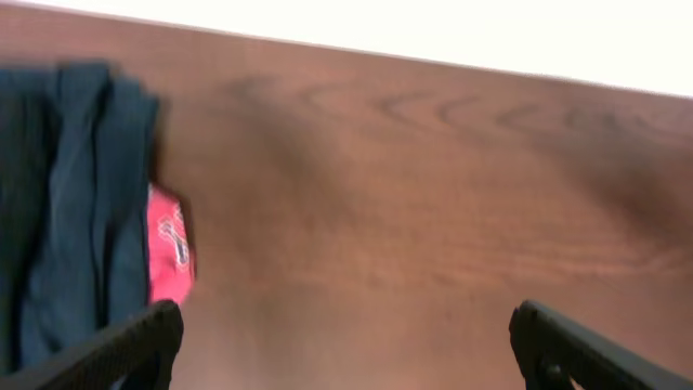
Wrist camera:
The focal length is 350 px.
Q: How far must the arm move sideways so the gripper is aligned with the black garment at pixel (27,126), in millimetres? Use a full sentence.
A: Centering the tool tip on the black garment at pixel (27,126) calls for a sideways translation of 276 millimetres left.
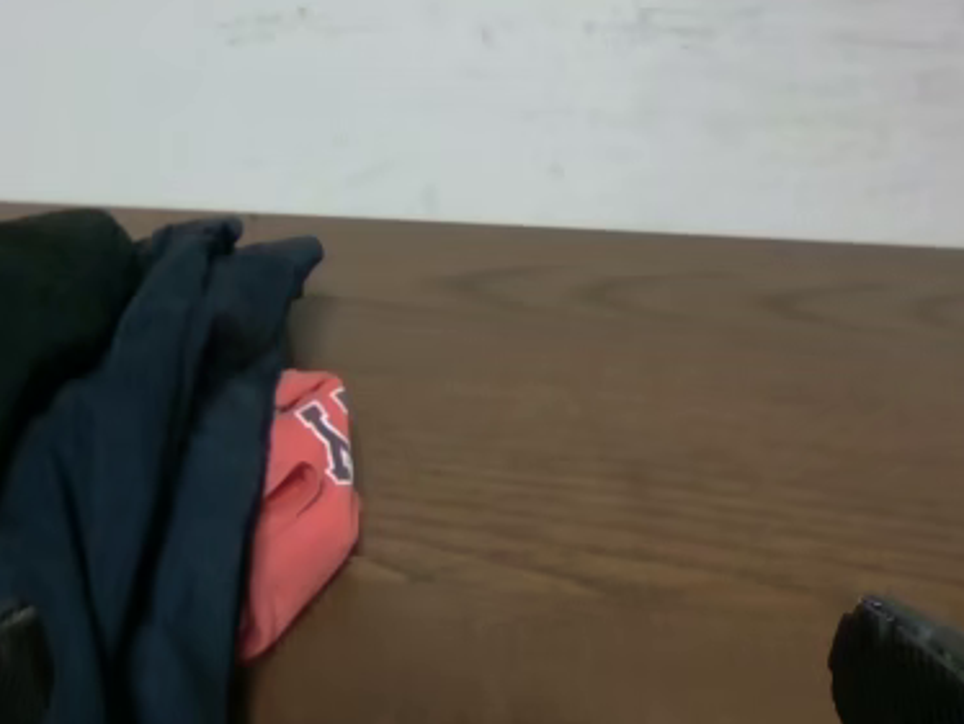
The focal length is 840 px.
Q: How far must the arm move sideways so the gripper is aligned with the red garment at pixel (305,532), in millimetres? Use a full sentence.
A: Centering the tool tip on the red garment at pixel (305,532) calls for a sideways translation of 52 millimetres left.
